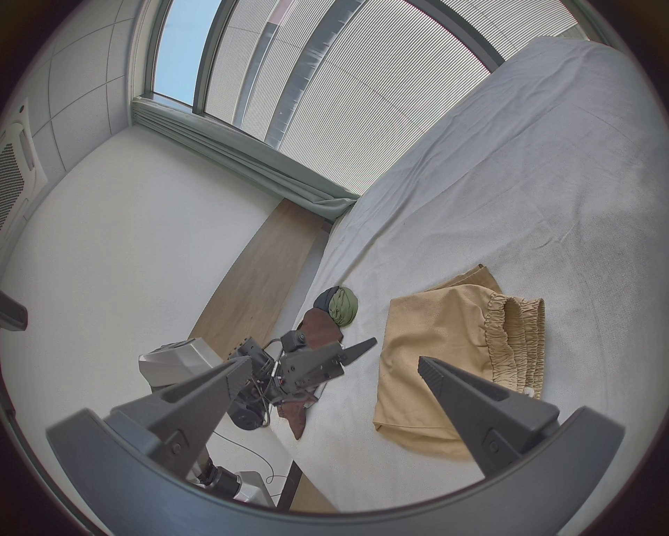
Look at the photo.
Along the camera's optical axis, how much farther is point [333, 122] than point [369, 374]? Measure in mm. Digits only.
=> 613
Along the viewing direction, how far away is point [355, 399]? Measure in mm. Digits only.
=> 340
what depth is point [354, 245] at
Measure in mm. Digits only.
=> 834
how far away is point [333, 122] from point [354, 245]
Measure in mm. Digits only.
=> 842
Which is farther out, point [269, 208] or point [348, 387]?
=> point [269, 208]
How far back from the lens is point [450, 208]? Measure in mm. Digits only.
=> 380
